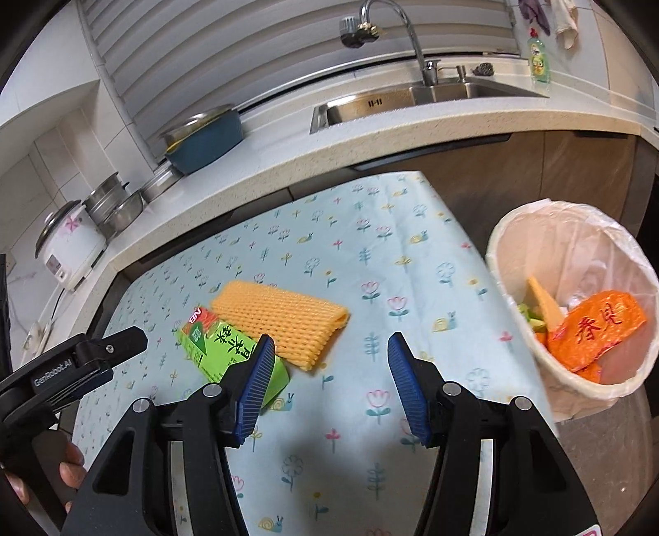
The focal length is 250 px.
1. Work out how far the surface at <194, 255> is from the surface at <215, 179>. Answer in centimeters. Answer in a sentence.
The distance separating the surface at <194, 255> and the surface at <215, 179> is roughly 16.2 cm.
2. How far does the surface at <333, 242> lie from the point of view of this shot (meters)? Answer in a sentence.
Looking through the camera, the surface at <333, 242> is about 0.285 m away.
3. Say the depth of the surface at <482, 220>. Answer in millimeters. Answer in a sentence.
Measured from the camera, the surface at <482, 220> is 453 mm away.
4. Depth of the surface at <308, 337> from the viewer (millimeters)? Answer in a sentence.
Seen from the camera, the surface at <308, 337> lies at a depth of 179 mm.
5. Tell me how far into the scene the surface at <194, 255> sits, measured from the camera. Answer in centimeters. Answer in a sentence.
From the viewpoint of this photo, the surface at <194, 255> is 41.5 cm away.
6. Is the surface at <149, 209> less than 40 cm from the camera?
No.
